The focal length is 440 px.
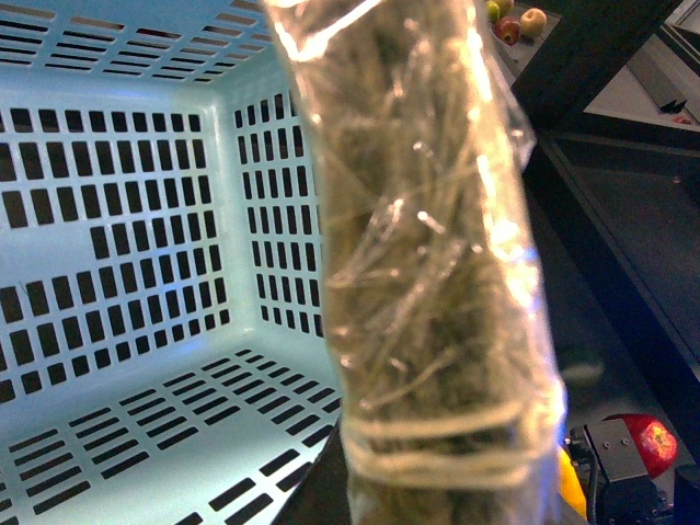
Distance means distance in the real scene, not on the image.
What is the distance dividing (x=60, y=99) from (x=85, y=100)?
0.045 ft

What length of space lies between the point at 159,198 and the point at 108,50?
10.2 cm

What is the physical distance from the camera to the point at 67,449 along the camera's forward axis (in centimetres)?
24.5

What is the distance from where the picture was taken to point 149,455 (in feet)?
0.784

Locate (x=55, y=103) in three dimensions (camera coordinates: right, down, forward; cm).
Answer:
(-16.8, -9.0, 25.2)

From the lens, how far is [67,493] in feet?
0.711

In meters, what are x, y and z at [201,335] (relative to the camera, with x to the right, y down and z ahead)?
(-0.112, 0.055, 0.337)

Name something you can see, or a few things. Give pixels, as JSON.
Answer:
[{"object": "tape-wrapped handle", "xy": [425, 272]}]

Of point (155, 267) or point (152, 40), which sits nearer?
point (152, 40)

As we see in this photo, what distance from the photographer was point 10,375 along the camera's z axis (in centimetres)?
25.9

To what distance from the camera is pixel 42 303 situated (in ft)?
0.868

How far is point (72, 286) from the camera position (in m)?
0.275

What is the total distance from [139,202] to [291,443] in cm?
18.4

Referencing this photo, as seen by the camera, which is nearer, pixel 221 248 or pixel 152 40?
pixel 152 40

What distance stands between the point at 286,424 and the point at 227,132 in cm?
20.7

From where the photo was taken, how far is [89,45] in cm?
21.3

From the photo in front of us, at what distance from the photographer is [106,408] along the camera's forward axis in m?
0.283
